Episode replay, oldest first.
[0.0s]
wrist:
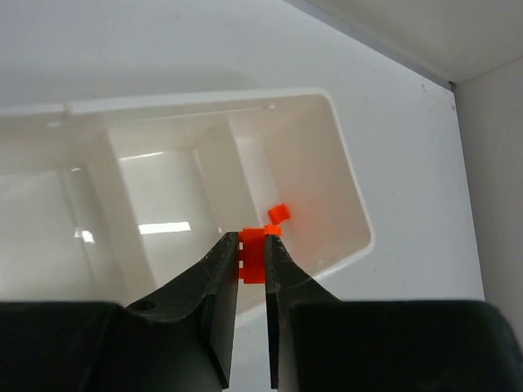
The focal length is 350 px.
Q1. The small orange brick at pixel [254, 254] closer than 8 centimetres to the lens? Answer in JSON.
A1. {"result": false}

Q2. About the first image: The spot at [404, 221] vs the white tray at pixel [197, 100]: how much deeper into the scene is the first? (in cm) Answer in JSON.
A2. {"result_cm": 25.9}

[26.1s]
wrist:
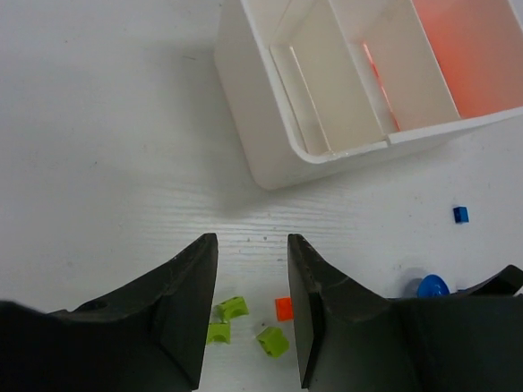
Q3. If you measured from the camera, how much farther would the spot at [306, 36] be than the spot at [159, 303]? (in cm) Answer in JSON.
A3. {"result_cm": 22.0}

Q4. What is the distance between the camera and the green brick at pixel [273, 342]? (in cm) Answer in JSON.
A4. {"result_cm": 23.7}

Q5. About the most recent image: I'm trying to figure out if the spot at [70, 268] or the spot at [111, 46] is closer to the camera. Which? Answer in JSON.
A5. {"result": "spot at [70, 268]"}

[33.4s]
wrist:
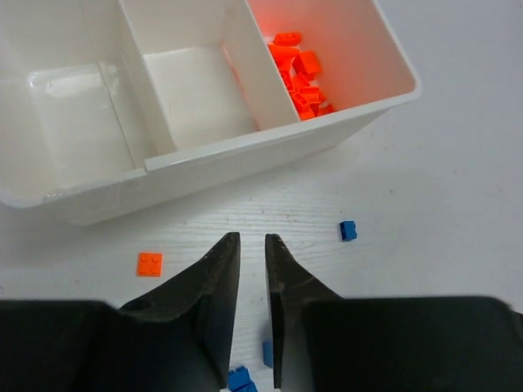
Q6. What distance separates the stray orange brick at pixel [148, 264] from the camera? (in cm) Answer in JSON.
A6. {"result_cm": 25.2}

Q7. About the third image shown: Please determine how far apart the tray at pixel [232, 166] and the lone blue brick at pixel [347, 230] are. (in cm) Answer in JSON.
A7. {"result_cm": 12.3}

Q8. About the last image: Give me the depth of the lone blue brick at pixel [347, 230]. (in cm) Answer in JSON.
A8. {"result_cm": 29.8}

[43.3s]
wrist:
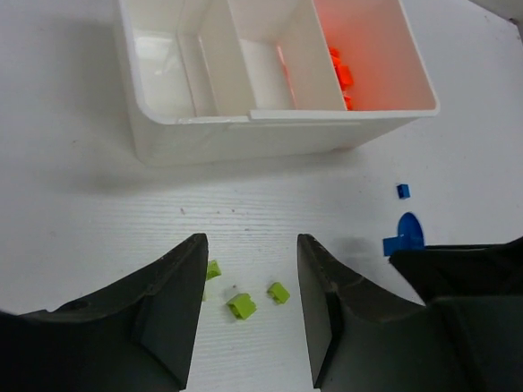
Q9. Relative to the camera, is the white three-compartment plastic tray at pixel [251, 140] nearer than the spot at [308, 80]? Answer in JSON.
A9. {"result": true}

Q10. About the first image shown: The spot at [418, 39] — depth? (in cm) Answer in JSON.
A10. {"result_cm": 53.6}

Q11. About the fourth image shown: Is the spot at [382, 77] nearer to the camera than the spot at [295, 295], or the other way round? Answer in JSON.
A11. {"result": "spot at [295, 295]"}

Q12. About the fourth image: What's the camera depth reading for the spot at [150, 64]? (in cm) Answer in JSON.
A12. {"result_cm": 30.1}

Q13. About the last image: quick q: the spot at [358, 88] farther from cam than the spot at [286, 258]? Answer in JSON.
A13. {"result": true}

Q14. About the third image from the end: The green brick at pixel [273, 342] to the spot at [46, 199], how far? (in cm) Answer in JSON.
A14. {"result_cm": 17.6}

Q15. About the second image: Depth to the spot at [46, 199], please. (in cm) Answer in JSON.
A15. {"result_cm": 22.5}

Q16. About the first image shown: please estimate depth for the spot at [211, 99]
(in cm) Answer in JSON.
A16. {"result_cm": 22.2}

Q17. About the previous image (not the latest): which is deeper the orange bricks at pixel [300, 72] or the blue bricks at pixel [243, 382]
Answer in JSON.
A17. {"result": "orange bricks"}

